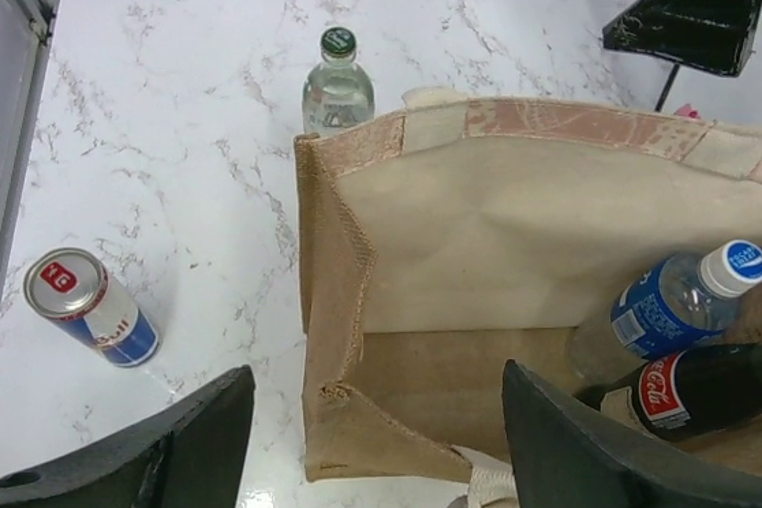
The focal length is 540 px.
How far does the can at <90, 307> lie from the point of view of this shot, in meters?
Around 0.361 m.
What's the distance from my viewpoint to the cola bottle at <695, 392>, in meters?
Around 0.335 m.
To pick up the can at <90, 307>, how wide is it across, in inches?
Around 1.9 in.
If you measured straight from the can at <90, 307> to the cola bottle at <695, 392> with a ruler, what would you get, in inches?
Around 15.7 in.
